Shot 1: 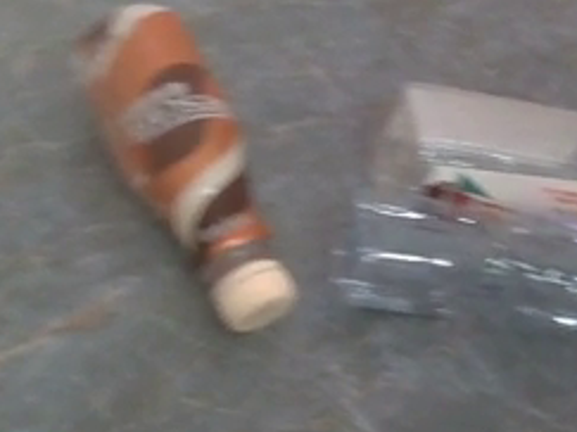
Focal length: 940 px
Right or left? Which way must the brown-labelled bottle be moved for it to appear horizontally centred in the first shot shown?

right

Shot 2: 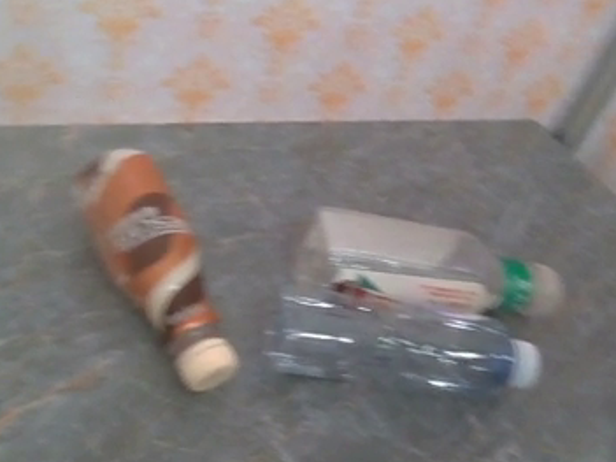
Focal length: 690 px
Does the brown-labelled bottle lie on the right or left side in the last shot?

left

